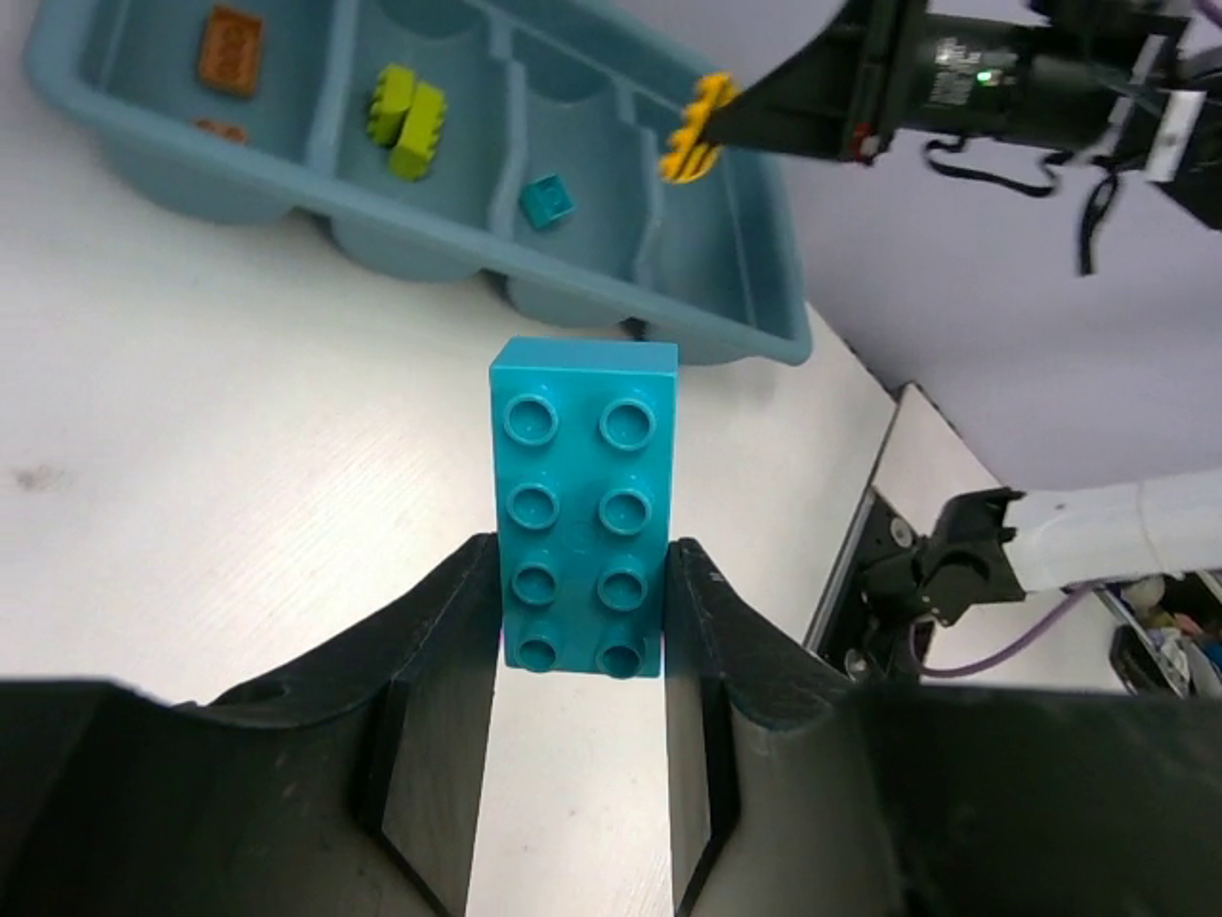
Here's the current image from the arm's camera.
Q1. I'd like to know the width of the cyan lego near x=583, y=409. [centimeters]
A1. Roughly 2.9 cm

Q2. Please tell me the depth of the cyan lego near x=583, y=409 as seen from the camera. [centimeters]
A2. Roughly 11.9 cm

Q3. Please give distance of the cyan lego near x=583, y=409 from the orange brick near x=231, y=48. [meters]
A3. Roughly 0.507 m

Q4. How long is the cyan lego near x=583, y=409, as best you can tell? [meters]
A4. Roughly 0.062 m

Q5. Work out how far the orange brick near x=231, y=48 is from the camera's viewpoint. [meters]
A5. Roughly 0.480 m

